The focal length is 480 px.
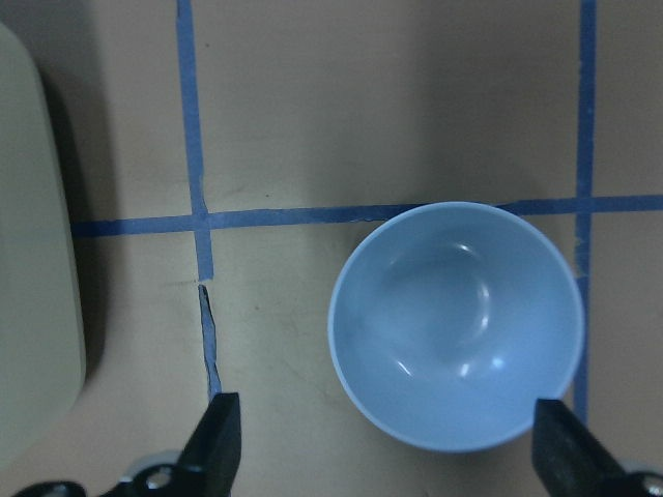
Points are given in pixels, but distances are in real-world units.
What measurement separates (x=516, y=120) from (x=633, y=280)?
128 mm

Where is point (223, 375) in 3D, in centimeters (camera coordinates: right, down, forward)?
(-7.5, 8.4, 32.4)

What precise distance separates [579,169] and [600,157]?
0.014 metres

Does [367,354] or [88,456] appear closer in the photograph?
[367,354]

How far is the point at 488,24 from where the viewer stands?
0.939ft

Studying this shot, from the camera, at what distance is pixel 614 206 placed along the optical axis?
0.985 feet

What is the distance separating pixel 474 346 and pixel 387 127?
0.488 ft

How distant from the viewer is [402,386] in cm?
29.7

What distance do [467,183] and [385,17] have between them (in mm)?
112

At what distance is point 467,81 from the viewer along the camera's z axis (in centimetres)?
29.1

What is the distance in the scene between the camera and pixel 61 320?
0.915 ft

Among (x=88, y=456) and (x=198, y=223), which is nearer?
(x=198, y=223)

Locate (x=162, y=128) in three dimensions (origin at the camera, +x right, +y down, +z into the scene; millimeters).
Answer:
(-107, -76, 300)

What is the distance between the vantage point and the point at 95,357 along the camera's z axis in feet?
1.065

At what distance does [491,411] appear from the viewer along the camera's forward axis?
0.283m

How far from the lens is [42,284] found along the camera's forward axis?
0.265 m

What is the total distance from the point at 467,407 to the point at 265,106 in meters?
0.221

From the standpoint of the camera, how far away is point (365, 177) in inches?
11.88

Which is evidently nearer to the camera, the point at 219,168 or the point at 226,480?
the point at 226,480

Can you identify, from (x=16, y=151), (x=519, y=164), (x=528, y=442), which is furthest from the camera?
(x=528, y=442)

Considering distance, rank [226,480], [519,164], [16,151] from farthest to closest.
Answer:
1. [519,164]
2. [16,151]
3. [226,480]

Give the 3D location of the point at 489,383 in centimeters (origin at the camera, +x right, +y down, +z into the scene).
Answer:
(9.6, 8.2, 29.6)

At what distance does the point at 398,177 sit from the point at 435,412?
145mm
